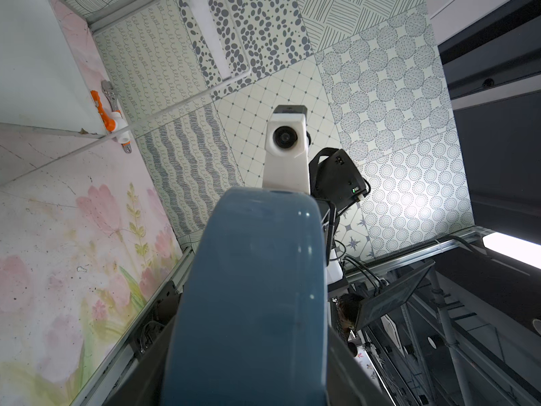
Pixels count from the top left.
Find the depth of the spot at pixel (107, 19). In m, please. Format: JSON
Answer: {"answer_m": 0.639}
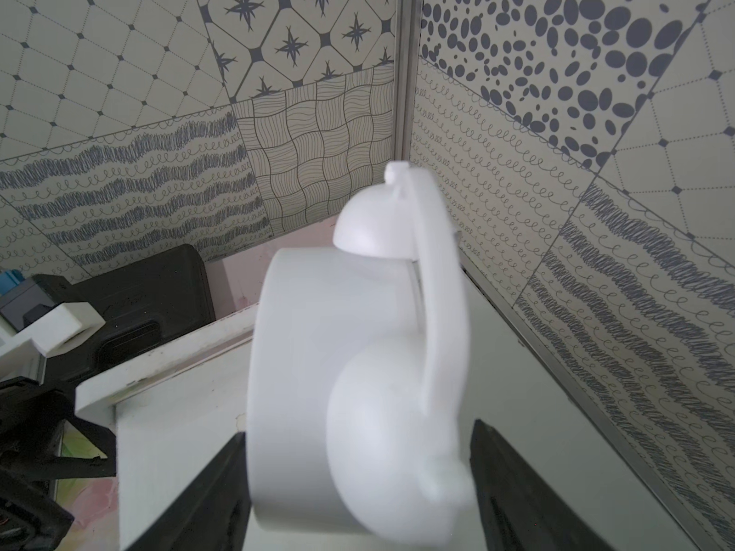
Find the depth of the spot at pixel (340, 301). In m, please. Format: JSON
Answer: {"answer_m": 0.079}
